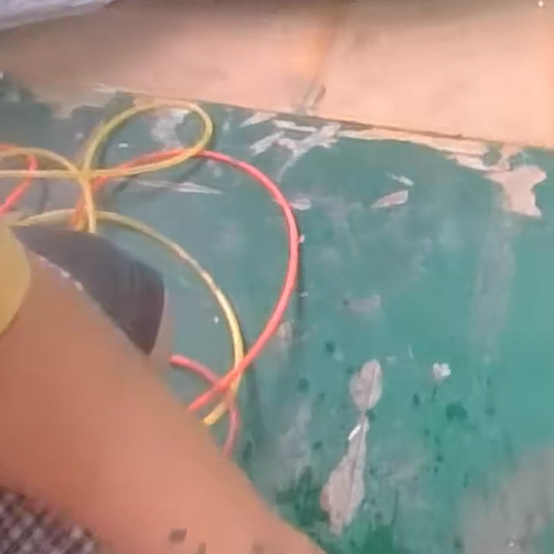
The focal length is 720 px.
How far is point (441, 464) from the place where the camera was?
0.79m

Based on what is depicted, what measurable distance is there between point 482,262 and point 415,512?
1.079 feet

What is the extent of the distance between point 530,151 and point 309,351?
456 mm

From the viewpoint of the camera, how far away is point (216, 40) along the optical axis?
122.7 centimetres

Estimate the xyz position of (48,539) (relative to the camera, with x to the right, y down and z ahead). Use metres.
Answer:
(-0.100, 0.116, 0.369)

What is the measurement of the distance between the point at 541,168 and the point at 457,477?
0.48 metres

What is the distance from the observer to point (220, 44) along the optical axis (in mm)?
1221

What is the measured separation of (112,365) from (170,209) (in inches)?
27.96

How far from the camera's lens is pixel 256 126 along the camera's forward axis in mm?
1131

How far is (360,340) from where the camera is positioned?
0.89m

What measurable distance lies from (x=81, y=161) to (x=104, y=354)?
0.78 meters

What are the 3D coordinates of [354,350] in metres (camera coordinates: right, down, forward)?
(0.097, 0.086, 0.886)

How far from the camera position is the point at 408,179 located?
1027mm

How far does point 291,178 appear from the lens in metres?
1.05

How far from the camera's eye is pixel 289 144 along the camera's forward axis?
1096 millimetres

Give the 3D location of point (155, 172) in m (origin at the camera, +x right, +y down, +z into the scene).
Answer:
(-0.171, -0.154, 1.076)

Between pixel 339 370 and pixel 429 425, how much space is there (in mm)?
126

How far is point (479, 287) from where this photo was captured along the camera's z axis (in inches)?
35.74
